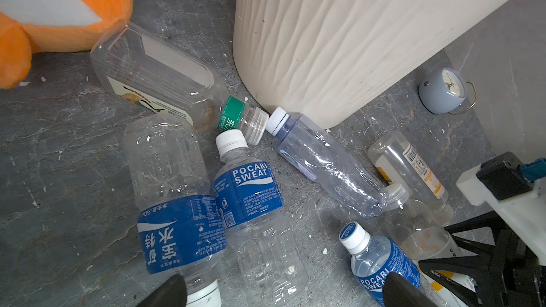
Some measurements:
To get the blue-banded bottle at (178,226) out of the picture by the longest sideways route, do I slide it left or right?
right
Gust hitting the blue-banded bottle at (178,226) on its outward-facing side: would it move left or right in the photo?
right
